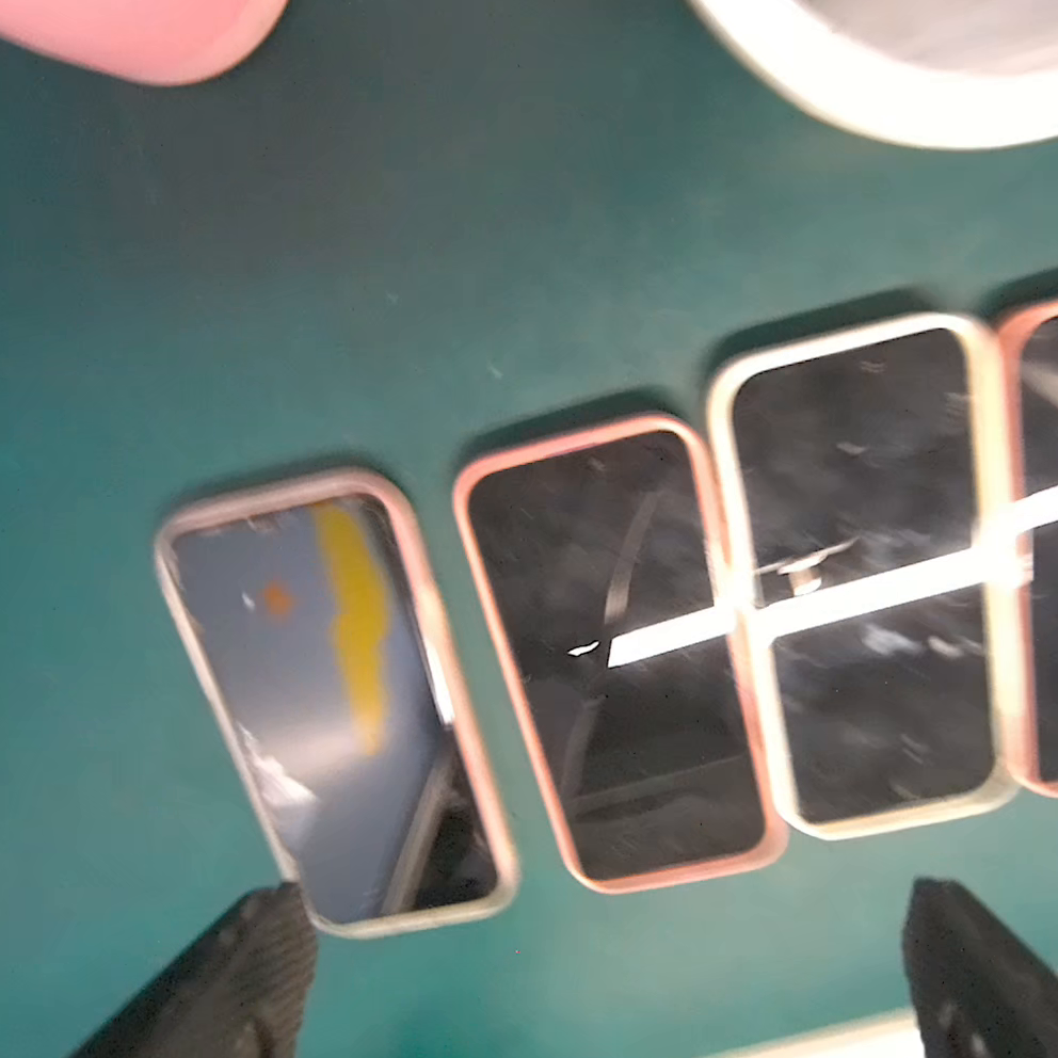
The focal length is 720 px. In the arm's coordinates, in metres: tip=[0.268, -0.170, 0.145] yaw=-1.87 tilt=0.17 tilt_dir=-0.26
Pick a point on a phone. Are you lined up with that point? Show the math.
Phone: pixel (299, 588)
Where the gripper would land: (614, 524)
Error right in the picture ≈ -0.101 m
Error up in the picture ≈ -0.022 m
Picture right, in the arm's axes = (cos(yaw), sin(yaw)) = (cos(-1.87), sin(-1.87)) = (-0.295, -0.956)
Picture up, in the arm's axes = (-sin(yaw), cos(yaw)) = (0.956, -0.295)
Move = error right * picture right + error up * picture up = -0.101 * (-0.295, -0.956) + (-0.022) * (0.956, -0.295) = (0.009, 0.103) m
Goal = tip + move = (0.268, -0.170) + (0.009, 0.103) = (0.277, -0.067) m
Length of the move = sqrt(0.009^2 + 0.103^2) = 0.103 m
Lined up (within 0.02 m)? 0.103 >= 0.02, so no
